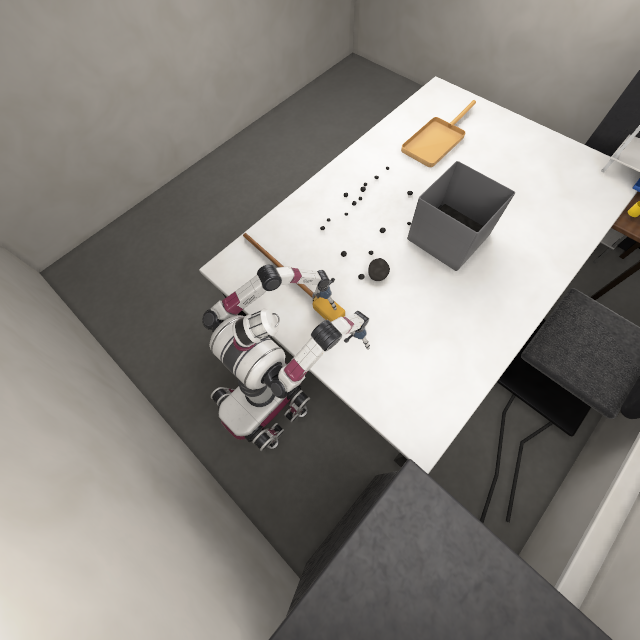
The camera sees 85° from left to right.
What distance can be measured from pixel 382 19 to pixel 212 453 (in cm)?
486.9

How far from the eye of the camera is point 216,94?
3515 mm

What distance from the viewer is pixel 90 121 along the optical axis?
2.846 metres

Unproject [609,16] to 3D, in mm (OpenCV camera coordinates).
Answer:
(2273, -2383, 2754)

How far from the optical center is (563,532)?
1.999 metres

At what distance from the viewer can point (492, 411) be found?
258.9 cm

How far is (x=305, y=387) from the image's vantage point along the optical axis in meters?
2.724

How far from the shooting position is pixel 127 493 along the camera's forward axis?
1324mm

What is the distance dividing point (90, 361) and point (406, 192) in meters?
2.472

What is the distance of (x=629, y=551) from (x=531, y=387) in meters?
1.196

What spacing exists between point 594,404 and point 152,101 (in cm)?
408.1

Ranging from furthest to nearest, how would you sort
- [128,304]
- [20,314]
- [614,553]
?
[128,304], [20,314], [614,553]

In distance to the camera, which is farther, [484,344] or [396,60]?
[396,60]

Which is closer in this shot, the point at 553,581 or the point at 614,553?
the point at 614,553

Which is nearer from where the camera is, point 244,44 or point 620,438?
point 620,438

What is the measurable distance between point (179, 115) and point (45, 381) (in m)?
2.893

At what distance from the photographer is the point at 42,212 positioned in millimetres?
2995

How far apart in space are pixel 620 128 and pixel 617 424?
6.885ft

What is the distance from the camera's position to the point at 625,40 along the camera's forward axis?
2.784 metres

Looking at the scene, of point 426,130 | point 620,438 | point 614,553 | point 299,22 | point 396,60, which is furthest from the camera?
point 396,60

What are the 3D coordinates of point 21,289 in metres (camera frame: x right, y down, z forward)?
(-2.019, -0.206, 2.372)

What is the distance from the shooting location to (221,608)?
1212 millimetres

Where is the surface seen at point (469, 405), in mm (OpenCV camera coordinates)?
(807, 462, 1893)
